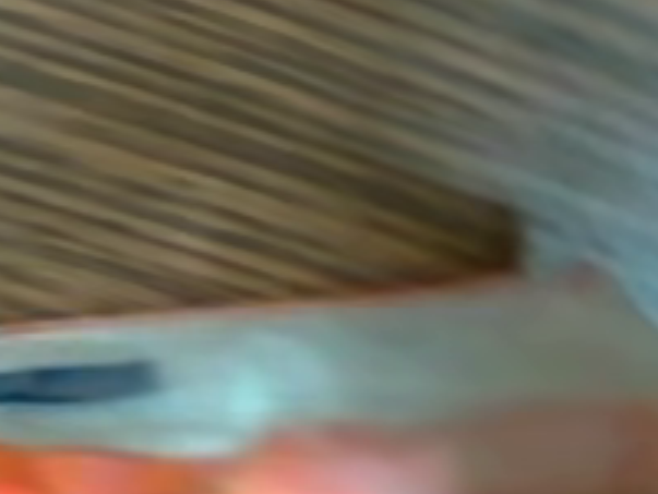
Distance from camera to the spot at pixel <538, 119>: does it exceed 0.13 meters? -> no
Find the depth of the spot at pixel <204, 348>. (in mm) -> 79 millimeters or so.
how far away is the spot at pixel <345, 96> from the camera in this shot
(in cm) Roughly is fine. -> I'd estimate 8 centimeters.
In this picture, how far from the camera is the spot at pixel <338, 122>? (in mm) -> I'd say 84 millimeters.
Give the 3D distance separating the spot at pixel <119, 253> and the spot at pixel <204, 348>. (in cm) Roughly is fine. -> Around 1 centimeter, point to point.
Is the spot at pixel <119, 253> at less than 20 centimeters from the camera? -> yes
